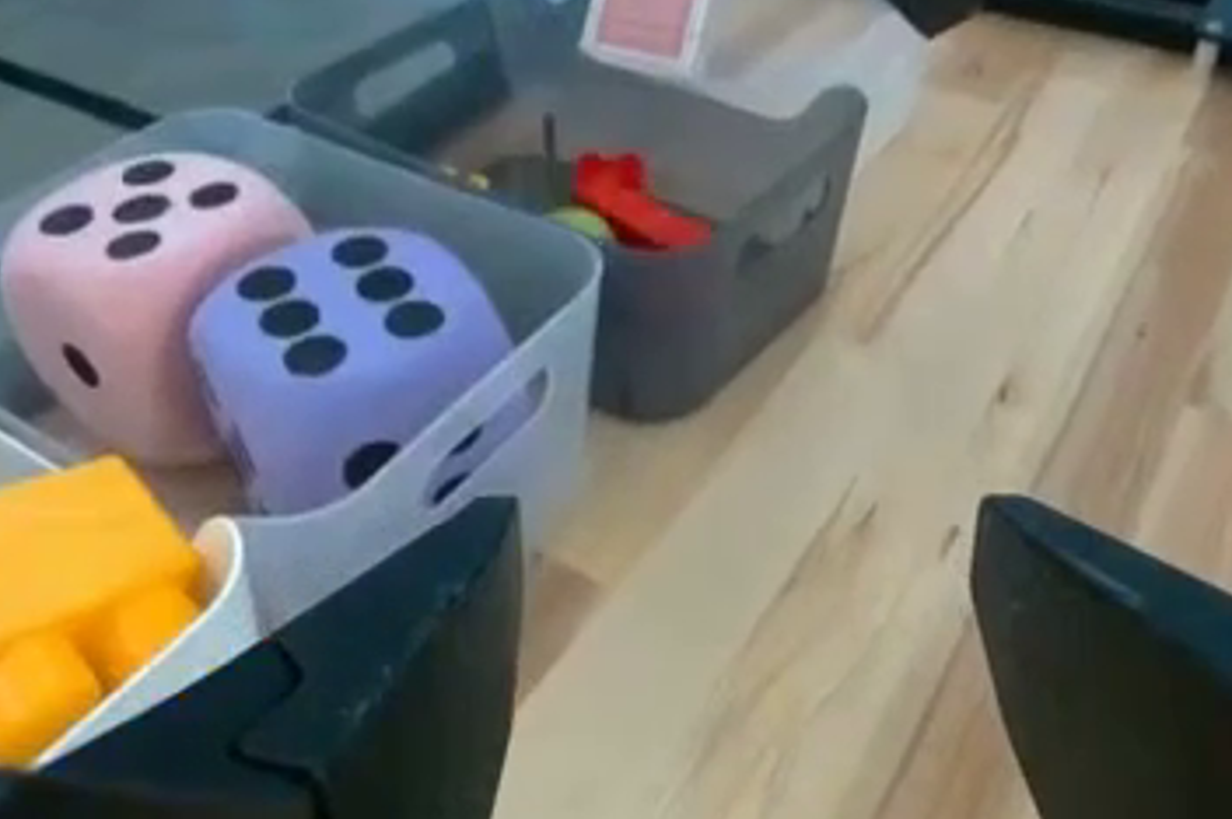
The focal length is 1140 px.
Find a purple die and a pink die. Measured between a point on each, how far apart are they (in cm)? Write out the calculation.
Purple die: pixel (348, 344), depth ≈ 30.7 cm
Pink die: pixel (138, 271), depth ≈ 33.9 cm
Difference across the image ≈ 7.6 cm
Depth difference = 33.9 − 30.7 = 3.2 cm
Distance = √(difference across the image² + depth difference²) = √(7.6² + 3.2²) = 8.2 cm
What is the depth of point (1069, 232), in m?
0.496
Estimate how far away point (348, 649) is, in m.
0.072
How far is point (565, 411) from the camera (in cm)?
35.3
